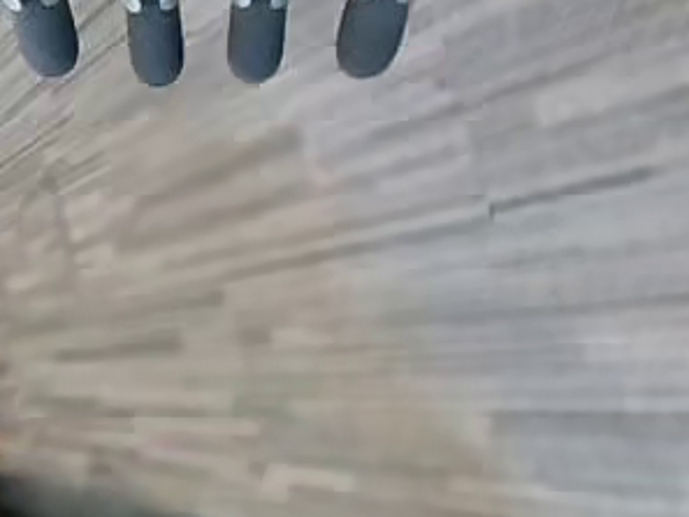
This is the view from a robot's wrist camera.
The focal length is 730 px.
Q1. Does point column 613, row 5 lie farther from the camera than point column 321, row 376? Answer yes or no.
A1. No

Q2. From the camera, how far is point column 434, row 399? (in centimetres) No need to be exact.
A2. 89 cm

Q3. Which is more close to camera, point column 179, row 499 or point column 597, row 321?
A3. Point column 597, row 321

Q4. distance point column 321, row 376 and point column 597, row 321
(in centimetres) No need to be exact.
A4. 34 cm

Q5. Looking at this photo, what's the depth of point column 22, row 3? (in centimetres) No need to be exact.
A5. 14 cm

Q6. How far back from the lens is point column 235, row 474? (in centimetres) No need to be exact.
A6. 111 cm

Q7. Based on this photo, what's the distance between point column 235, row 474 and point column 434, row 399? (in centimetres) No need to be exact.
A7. 38 cm

